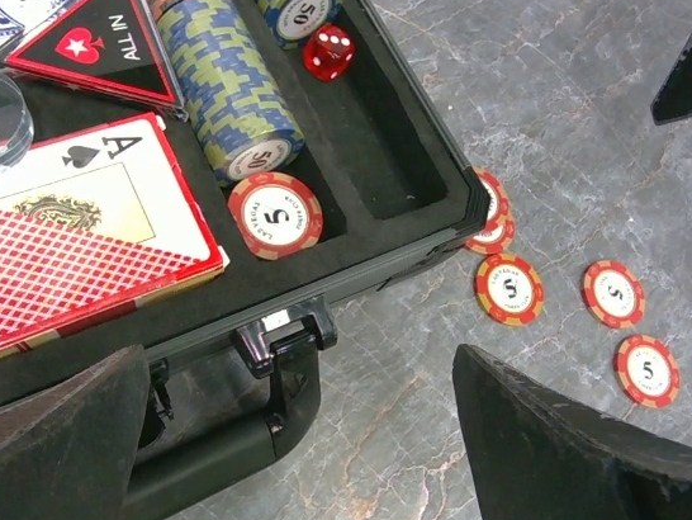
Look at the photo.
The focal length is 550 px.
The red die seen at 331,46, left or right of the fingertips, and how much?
Right by 1.4 cm.
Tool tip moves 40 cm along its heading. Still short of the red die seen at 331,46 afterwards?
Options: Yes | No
No
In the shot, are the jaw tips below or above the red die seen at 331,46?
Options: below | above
below
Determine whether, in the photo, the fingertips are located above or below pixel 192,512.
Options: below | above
above
